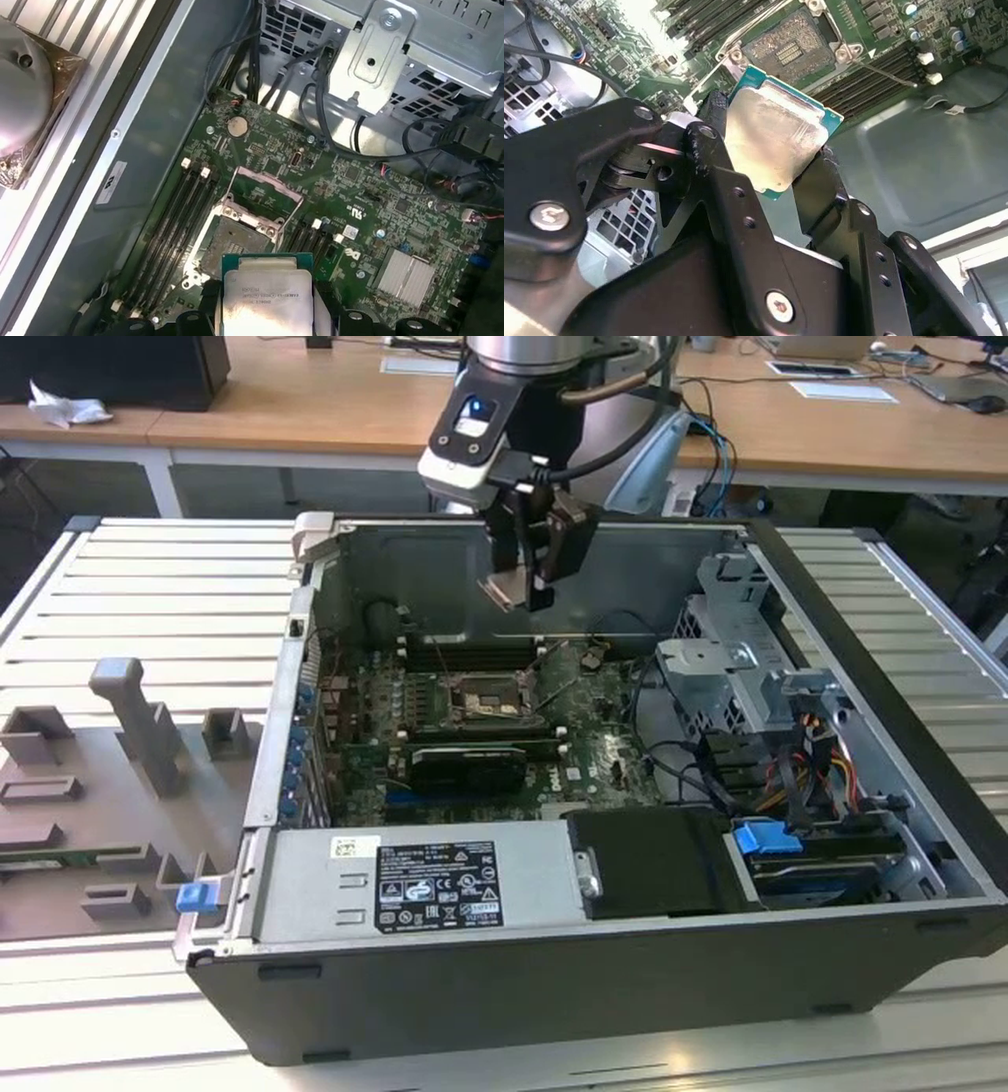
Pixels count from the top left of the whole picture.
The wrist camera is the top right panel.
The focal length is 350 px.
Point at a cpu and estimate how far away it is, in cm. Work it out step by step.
Location: (776, 138)
Opposite edges: (727, 111), (811, 160)
Size in pixels = sqrt((811 - 727)^2 + (160 - 111)^2) = 97 px
Real size ≈ 4.1 cm
Depth = focal length * real size / size in pixels = 350 * 4.1 / 97 = 14.8 cm
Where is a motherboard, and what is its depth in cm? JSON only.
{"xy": [632, 11], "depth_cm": 26.5}
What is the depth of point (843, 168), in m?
0.287
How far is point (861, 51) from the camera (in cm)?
27.6
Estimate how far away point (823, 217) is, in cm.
12.8
